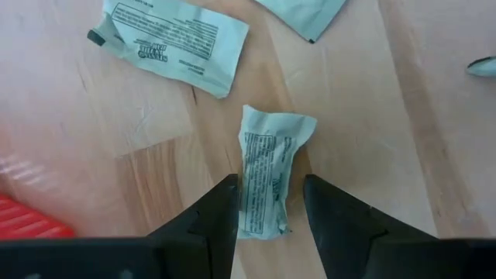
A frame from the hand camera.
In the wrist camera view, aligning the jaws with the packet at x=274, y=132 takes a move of 0.0 centimeters right and 2.3 centimeters up.
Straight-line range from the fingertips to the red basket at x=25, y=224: 10.7 centimeters.
